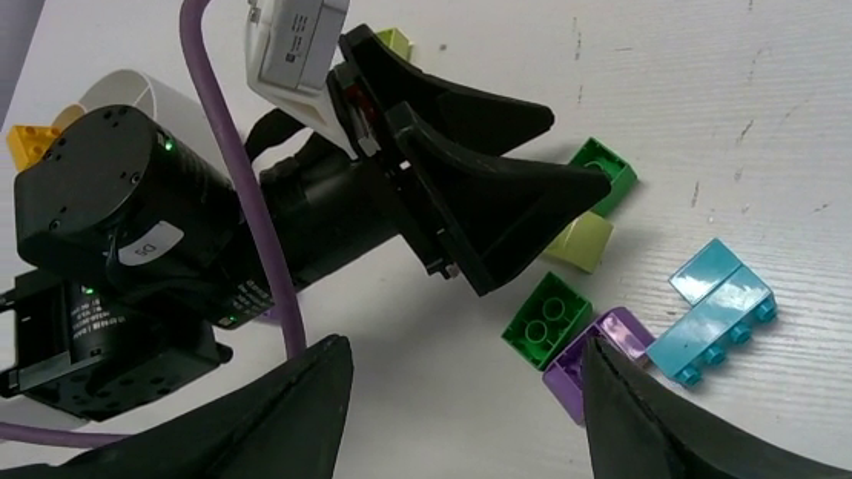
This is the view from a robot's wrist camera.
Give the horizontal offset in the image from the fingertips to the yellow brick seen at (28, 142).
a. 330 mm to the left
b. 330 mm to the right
a
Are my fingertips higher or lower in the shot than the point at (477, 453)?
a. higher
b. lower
a
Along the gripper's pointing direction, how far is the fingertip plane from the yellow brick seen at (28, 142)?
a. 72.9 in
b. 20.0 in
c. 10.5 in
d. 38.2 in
c
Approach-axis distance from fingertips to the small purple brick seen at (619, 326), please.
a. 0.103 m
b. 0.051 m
a
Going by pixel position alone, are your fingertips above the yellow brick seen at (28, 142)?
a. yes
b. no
b
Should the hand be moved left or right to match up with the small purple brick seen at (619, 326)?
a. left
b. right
b
